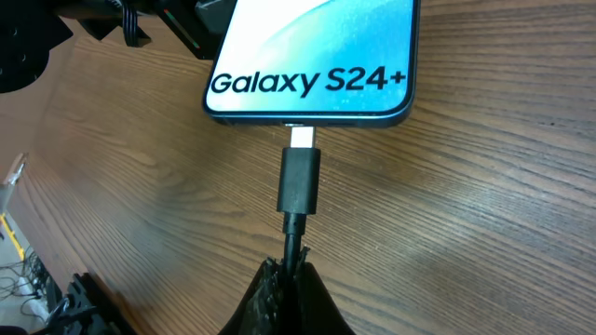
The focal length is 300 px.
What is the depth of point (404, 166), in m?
0.26
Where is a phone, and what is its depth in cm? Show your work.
Location: (315, 64)
Edge pixels: (215, 60), (415, 64)
Size in pixels = √((415 − 215)² + (64 − 60)²) = 200 px
Real size ≈ 7.5 cm
Distance = focal length × real size / size in pixels = 300 × 7.5 / 200 = 11.2 cm
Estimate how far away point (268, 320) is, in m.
0.06
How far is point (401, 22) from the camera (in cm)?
10.0
